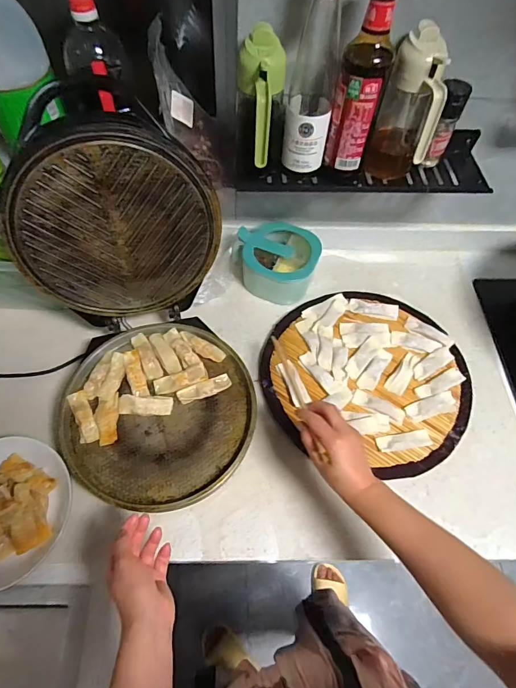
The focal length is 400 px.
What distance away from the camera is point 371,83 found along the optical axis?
506 millimetres

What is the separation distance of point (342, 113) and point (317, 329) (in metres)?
0.342

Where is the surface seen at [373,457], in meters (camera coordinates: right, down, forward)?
(0.178, 0.176, 0.629)

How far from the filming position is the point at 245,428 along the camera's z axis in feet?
2.025

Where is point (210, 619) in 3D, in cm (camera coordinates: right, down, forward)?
(-13.9, 80.3, 116.6)

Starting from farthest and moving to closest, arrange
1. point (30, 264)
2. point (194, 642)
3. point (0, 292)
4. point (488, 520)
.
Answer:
point (194, 642)
point (0, 292)
point (488, 520)
point (30, 264)

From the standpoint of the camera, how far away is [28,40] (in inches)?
22.91

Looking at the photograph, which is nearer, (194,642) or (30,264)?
(30,264)

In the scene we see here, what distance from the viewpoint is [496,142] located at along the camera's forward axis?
2.275 ft

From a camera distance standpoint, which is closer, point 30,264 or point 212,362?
point 30,264

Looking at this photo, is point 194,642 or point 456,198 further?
point 194,642

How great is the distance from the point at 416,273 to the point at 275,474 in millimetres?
510

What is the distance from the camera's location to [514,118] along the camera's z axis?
65.5 cm

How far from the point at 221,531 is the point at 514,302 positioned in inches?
26.86

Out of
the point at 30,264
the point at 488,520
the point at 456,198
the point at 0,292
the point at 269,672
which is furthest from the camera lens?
the point at 456,198

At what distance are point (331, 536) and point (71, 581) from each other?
366mm

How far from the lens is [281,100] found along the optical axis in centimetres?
55.8

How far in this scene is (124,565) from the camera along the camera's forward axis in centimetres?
42.0

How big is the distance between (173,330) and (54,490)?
301 mm

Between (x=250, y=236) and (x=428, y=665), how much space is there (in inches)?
46.61

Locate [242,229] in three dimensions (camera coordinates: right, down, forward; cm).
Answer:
(-3.1, -21.5, 75.2)

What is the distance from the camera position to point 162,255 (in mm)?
603

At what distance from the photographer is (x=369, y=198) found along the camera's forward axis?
31.90 inches
